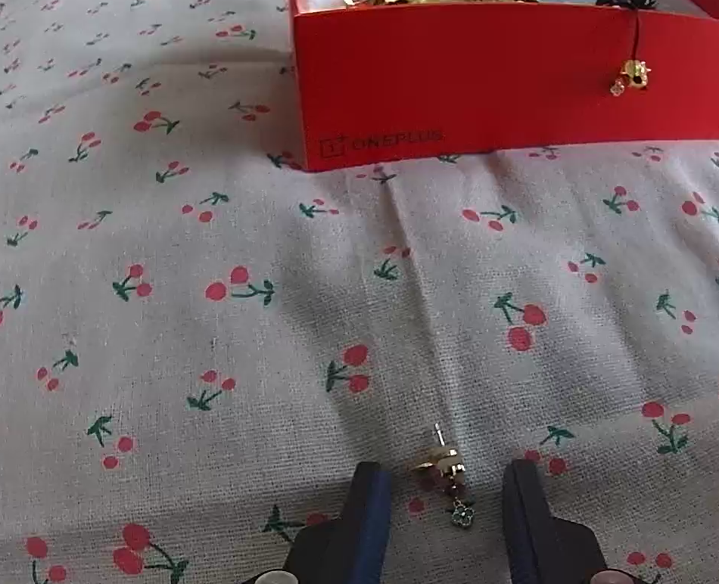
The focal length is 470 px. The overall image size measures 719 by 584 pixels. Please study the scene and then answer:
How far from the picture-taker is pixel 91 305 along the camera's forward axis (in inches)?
5.92

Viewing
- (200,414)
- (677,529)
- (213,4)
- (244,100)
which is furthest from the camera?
(213,4)

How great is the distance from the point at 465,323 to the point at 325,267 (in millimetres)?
42

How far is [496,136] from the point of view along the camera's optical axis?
0.606 ft

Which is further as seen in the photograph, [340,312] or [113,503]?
[340,312]

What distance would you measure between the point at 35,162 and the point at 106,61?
0.253 feet

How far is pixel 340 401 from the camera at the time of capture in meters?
0.129

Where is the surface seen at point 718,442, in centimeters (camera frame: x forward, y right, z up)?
(11.0, 8.5, -3.6)

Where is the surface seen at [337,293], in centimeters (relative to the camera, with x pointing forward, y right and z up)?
(14.9, -0.6, 0.0)

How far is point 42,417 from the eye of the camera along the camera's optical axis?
0.130 meters

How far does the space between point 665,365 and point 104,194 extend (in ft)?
0.601

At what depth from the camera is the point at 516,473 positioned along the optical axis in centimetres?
10.4

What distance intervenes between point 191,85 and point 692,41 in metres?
0.194

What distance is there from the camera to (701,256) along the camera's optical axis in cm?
15.3

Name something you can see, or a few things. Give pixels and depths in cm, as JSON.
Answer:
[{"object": "small gold earring", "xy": [449, 476], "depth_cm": 11.5}, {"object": "red open box", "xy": [525, 74], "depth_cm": 16.6}, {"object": "bed", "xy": [73, 243], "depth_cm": 16.5}]

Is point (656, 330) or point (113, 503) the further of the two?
point (656, 330)

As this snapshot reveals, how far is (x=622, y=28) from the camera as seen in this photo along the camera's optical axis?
0.153 metres

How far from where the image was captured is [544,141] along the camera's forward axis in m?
0.189
